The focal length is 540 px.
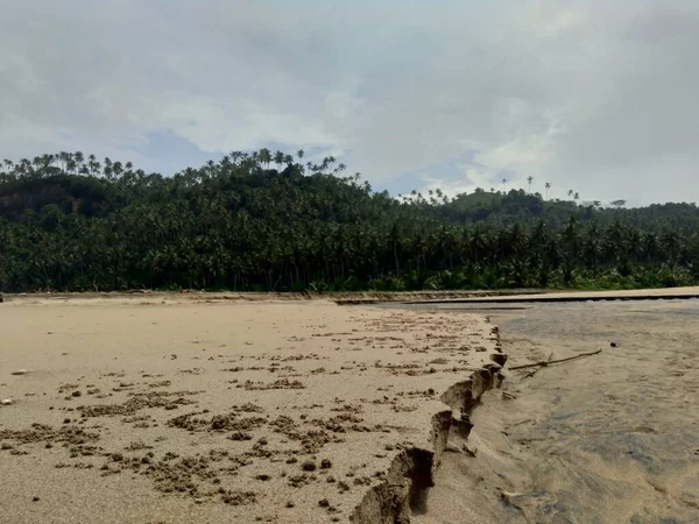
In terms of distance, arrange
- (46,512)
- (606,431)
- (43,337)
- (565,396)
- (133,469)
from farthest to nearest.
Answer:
(43,337) > (565,396) > (606,431) > (133,469) > (46,512)

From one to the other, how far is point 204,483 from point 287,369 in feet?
18.2

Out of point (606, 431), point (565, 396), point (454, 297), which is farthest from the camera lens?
point (454, 297)

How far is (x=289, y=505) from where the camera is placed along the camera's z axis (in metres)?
4.11

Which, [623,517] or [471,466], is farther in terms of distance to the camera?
[471,466]

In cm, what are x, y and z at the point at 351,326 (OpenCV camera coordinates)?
(7, 250, 2070)

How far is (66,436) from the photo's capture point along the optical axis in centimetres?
591

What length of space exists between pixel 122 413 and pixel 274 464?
289cm

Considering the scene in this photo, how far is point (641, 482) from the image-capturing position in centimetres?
602

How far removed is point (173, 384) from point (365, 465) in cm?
479

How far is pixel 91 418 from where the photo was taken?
6680 millimetres

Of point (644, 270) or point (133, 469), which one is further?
point (644, 270)

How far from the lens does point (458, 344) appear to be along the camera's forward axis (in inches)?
546

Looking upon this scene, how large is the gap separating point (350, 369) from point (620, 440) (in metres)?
4.66

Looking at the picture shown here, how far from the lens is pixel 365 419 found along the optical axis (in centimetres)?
651

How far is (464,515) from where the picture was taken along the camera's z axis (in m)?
5.19

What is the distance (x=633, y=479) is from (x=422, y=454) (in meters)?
2.58

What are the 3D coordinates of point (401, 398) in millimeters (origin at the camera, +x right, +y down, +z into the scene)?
(735, 1940, 7590)

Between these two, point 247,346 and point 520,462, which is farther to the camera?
point 247,346

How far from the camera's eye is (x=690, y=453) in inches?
262

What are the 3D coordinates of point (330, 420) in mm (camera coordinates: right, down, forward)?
(-231, 1910, 6434)

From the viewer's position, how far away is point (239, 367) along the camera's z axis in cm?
1041

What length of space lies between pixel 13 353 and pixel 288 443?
10.0 m
